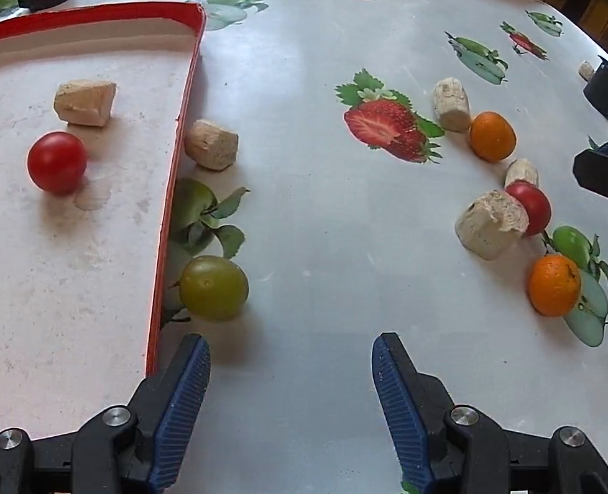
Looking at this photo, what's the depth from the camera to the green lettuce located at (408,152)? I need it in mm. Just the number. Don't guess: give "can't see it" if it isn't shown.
can't see it
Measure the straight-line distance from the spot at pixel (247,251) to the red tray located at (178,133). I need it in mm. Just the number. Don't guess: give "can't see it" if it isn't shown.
70
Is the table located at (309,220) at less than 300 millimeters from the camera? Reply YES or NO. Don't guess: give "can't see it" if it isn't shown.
YES
